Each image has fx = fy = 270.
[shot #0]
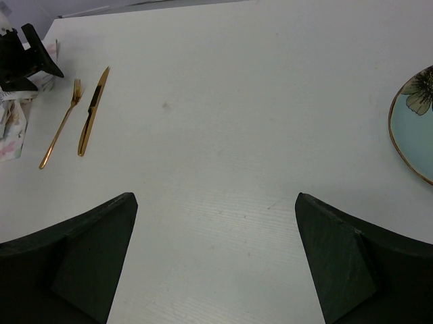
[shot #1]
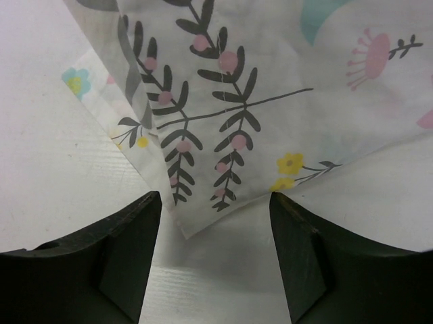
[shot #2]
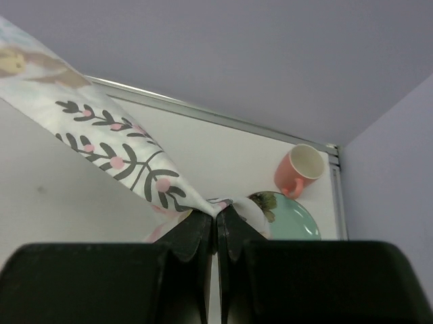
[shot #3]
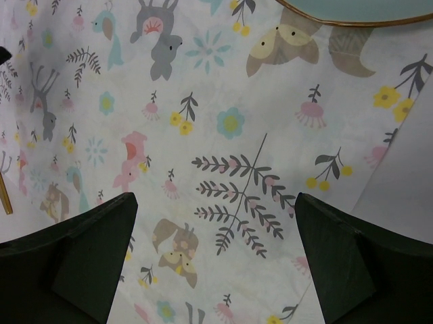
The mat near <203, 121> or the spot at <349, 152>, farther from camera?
the mat near <203, 121>

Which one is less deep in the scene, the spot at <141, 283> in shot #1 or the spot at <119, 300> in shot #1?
the spot at <119, 300> in shot #1

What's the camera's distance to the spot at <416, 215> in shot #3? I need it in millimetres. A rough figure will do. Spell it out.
one hundred sixty-five millimetres

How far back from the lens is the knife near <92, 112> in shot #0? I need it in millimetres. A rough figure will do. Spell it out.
five hundred fifty-nine millimetres

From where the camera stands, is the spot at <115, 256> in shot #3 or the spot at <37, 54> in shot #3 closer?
the spot at <115, 256> in shot #3

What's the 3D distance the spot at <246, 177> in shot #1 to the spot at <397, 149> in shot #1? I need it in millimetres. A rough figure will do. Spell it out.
one hundred millimetres

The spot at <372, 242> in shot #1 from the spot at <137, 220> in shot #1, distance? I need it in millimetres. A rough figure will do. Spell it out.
eighty-four millimetres

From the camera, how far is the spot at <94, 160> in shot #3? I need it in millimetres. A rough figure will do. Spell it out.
three hundred twenty-four millimetres

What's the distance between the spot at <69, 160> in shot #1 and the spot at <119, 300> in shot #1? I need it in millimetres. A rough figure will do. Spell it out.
one hundred twenty-one millimetres

